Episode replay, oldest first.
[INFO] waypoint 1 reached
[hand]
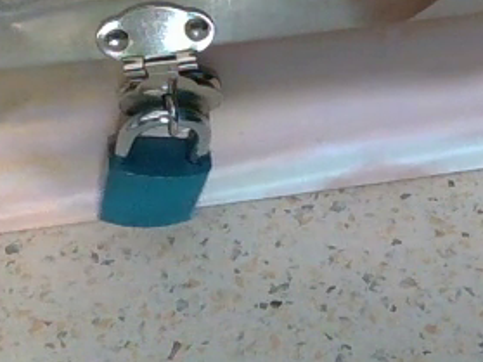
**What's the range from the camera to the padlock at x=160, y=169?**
~6.3 in.

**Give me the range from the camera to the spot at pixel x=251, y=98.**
~6.3 in.

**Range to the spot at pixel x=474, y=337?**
~6.9 in.

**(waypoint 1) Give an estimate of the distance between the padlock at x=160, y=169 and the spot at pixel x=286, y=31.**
~1.8 in.

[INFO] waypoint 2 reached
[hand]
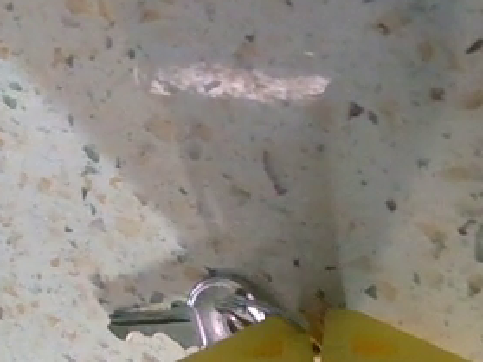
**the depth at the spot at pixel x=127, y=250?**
~4.1 in.

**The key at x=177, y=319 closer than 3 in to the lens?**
No.

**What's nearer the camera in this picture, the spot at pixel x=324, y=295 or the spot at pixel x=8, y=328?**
The spot at pixel x=324, y=295.

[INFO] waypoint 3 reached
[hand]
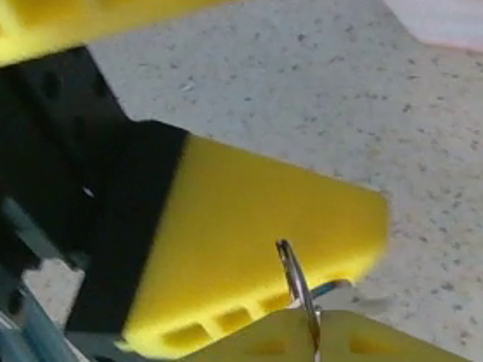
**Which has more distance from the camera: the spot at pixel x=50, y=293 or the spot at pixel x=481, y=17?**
The spot at pixel x=50, y=293.

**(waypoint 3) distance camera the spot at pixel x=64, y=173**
~6.8 in.

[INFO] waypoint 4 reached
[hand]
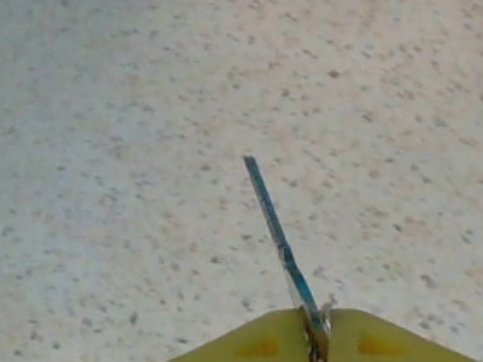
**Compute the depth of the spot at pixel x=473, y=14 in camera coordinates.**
~9.4 in.

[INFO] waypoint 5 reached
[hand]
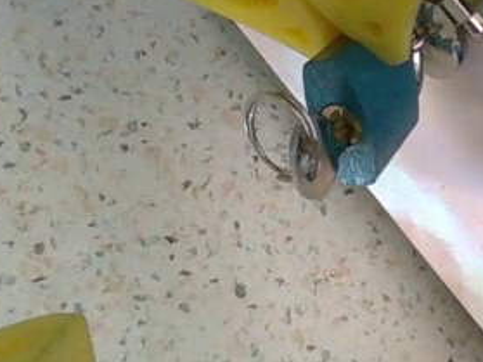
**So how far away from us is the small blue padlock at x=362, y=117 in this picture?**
~4.4 in.

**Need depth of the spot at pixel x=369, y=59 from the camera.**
~4.4 in.

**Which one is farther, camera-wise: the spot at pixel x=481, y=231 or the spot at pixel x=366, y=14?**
The spot at pixel x=481, y=231.

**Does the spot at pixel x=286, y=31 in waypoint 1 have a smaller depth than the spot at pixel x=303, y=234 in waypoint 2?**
No.

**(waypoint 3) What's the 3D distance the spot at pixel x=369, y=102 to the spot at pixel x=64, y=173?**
~6.4 in.

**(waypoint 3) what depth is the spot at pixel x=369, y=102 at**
~11.7 in.

